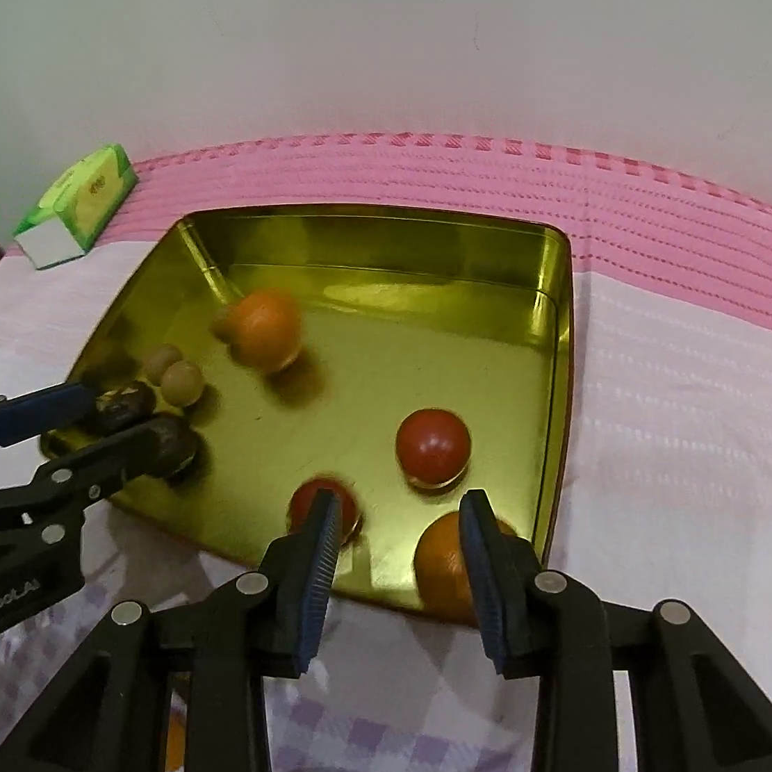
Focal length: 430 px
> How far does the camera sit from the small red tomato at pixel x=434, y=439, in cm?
Around 16.4 centimetres.
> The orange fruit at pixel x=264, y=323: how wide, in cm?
Best guess: 3.7 centimetres.
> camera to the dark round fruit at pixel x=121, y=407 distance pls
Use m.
0.183 metres or so.
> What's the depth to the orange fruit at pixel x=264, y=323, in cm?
19.4 centimetres or so.
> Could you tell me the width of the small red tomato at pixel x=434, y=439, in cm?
About 3.0 centimetres, judging by the image.
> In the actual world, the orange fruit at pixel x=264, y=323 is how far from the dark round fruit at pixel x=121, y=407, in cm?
Approximately 8.6 centimetres.
